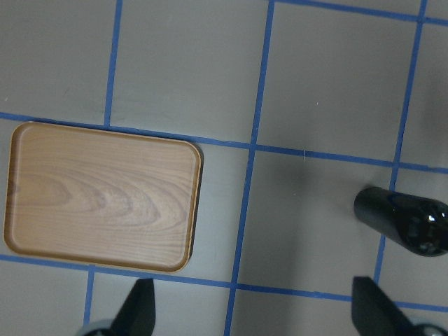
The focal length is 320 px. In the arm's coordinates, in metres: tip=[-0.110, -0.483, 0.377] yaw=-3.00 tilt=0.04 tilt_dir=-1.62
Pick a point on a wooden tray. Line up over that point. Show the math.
Wooden tray: at (95, 196)
Where the gripper would land: (231, 189)
Offset right in the picture: about -0.227 m
Offset up in the picture: about -0.010 m
Picture right, in the arm's axes = (cos(yaw), sin(yaw)) = (cos(-3.00), sin(-3.00)) = (-0.990, -0.141)
Picture up, in the arm's axes = (-sin(yaw), cos(yaw)) = (0.141, -0.990)
Move = offset right * picture right + offset up * picture up = -0.227 * (-0.990, -0.141) + (-0.010) * (0.141, -0.990) = (0.223, 0.042) m
Target = tip + move = (-0.110, -0.483) + (0.223, 0.042) = (0.113, -0.441) m
Length of the move = sqrt(0.223^2 + 0.042^2) = 0.227 m
Lined up before the move (within 0.02 m)? 0.227 >= 0.02, so no
